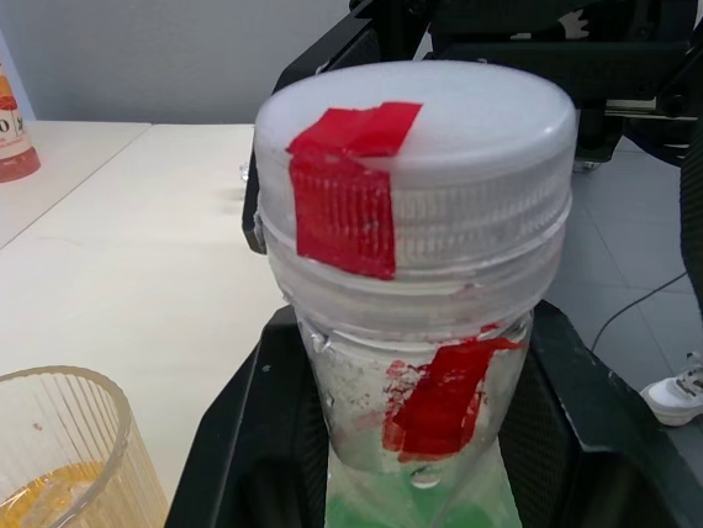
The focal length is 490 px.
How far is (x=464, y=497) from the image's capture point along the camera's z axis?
77 mm

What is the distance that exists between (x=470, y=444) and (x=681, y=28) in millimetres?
87

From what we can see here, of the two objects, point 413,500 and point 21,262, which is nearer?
point 413,500

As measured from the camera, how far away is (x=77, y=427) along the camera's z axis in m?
0.168

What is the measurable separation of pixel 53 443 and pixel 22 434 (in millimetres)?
10

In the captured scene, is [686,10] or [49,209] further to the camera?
[49,209]

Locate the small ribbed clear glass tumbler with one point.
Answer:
(49, 468)

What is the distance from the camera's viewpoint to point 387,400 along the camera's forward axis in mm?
61

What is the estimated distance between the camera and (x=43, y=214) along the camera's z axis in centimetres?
43.9

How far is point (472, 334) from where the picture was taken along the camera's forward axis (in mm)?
55

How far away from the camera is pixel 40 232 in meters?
0.411

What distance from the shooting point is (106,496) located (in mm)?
140

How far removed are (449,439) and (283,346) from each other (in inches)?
1.01

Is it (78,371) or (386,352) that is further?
(78,371)

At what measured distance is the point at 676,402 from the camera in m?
1.060

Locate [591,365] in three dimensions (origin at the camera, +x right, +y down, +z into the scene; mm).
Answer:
(31, 13, 62)

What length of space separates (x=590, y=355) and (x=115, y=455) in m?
0.134

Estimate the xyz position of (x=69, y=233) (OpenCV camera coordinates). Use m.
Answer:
(-0.238, -0.026, 0.409)
